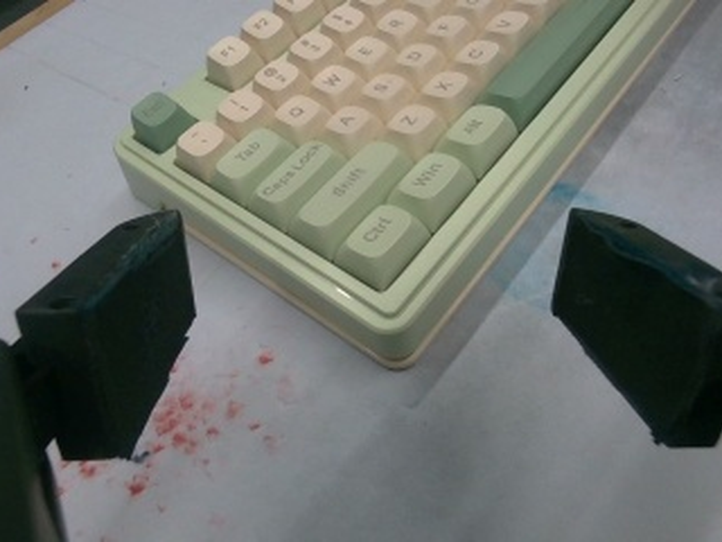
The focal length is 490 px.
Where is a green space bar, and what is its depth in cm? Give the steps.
Location: (533, 75)
Edge pixels: (537, 35), (574, 67)
Size in the image = √((574 − 537)² + (67 − 35)²) = 49 px
Real size ≈ 1.7 cm
Distance = focal length × real size / size in the image = 490 × 1.7 / 49 = 17.0 cm
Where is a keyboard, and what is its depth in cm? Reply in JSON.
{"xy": [364, 141], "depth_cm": 15.8}
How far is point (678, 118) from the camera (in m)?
0.168
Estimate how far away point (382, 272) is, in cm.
13.0
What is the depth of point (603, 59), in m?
0.163
